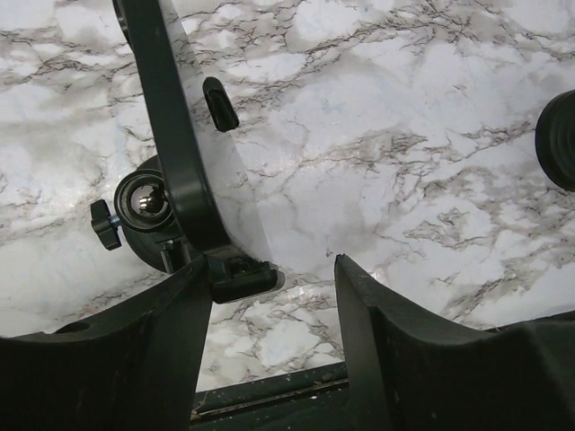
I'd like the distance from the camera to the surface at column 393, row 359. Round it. 7 centimeters
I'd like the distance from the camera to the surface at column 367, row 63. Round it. 35 centimeters
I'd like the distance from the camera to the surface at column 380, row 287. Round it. 10 centimeters
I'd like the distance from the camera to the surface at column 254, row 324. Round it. 33 centimeters
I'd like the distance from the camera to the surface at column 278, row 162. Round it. 33 centimeters
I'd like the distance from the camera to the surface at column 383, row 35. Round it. 35 centimeters
